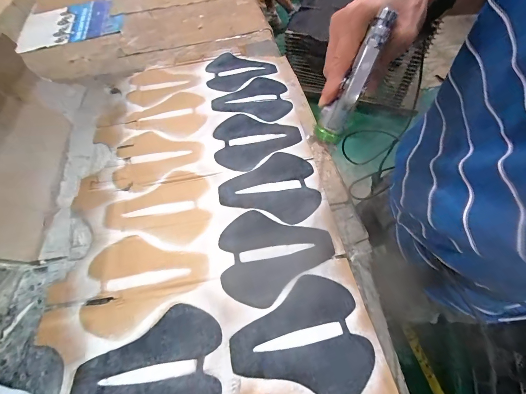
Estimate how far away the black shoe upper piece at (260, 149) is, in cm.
73.5
